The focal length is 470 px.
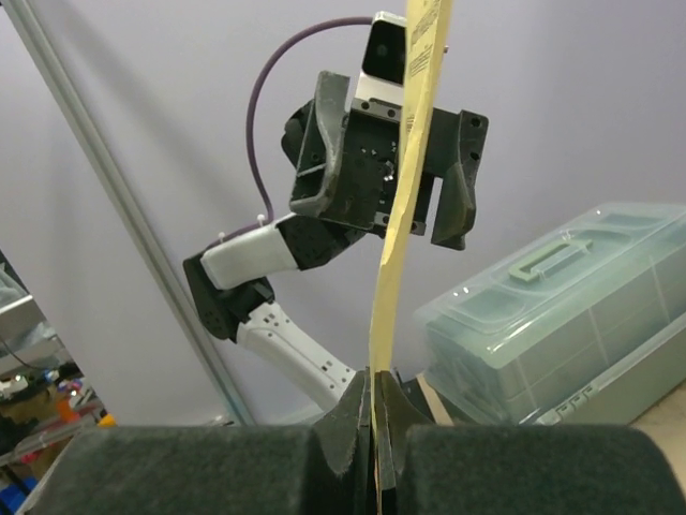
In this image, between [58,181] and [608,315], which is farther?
[58,181]

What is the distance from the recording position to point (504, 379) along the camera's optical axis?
47.9 centimetres

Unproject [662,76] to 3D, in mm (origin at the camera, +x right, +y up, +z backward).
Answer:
(583, 330, -798)

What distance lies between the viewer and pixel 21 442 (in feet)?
4.64

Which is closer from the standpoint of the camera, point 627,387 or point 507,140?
point 627,387

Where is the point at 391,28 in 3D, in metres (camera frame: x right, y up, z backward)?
(0.036, 0.166, -0.335)

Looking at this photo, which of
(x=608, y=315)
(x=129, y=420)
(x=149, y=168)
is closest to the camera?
(x=608, y=315)

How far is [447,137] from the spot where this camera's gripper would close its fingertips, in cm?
23.7

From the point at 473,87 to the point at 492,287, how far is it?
0.38m

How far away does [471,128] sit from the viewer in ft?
1.07

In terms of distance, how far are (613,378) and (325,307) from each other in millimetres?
507

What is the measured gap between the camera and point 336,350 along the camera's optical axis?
2.962 ft

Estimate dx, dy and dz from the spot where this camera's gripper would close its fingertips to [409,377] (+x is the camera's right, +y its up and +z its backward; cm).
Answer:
(12.5, -20.2, -77.6)

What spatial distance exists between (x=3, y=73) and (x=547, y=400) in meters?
1.02

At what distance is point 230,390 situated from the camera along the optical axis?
34.34 inches

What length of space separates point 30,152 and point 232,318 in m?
0.58

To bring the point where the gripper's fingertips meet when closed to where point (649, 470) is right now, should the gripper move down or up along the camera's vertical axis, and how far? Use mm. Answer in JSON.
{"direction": "up", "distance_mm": 23}

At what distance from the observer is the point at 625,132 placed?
2.695 ft

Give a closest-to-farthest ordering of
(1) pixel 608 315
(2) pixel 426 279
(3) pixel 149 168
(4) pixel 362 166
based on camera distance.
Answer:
(4) pixel 362 166 → (1) pixel 608 315 → (3) pixel 149 168 → (2) pixel 426 279

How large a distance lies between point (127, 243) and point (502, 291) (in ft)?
2.39

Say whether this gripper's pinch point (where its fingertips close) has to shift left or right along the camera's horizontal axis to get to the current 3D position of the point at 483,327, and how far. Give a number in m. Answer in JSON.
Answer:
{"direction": "right", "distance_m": 0.154}

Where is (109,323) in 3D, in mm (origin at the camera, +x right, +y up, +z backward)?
(-489, -139, -1016)

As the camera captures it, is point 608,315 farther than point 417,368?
No

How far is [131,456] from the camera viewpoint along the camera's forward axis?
0.03 m

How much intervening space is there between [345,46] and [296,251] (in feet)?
1.38

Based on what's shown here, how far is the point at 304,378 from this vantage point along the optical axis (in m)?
0.62

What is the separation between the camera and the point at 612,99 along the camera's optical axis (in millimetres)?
805
